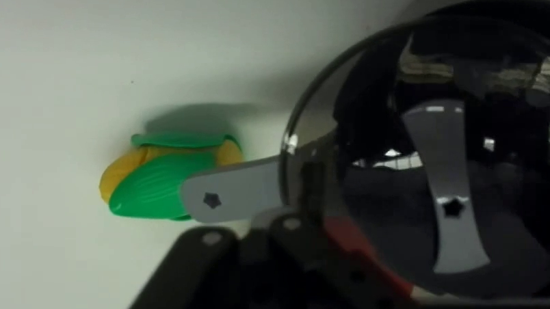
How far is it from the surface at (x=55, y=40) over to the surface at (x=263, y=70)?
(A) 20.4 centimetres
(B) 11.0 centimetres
B
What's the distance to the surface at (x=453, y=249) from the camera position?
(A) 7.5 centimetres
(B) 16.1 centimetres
B
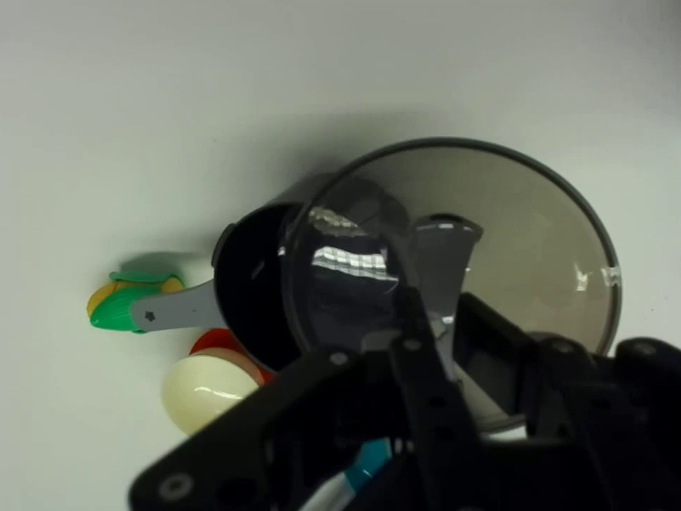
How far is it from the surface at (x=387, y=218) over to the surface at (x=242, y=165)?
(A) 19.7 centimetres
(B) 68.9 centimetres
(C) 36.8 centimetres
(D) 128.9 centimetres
A
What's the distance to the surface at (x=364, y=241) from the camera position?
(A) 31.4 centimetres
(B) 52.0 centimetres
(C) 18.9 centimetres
C
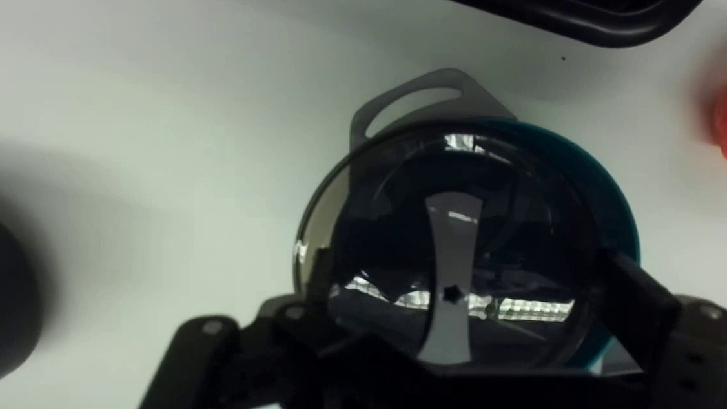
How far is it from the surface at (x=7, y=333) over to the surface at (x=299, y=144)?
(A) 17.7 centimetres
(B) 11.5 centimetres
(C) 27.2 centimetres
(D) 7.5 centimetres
A
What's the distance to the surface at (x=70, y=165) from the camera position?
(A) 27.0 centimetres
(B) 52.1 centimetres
A
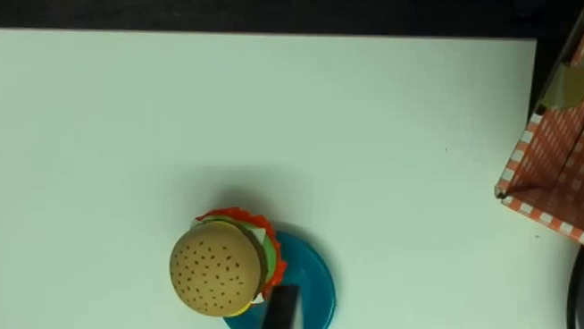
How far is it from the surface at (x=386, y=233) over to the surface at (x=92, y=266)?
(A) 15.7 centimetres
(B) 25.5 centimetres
B
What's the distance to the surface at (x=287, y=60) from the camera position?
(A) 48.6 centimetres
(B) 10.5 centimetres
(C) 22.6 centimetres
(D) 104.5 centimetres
A
